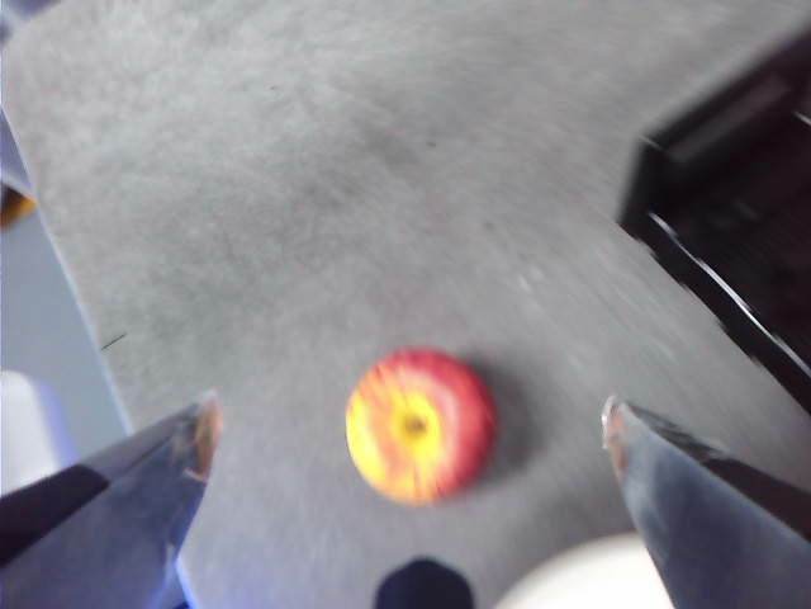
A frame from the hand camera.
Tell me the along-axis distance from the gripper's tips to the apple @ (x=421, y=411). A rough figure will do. 4 inches
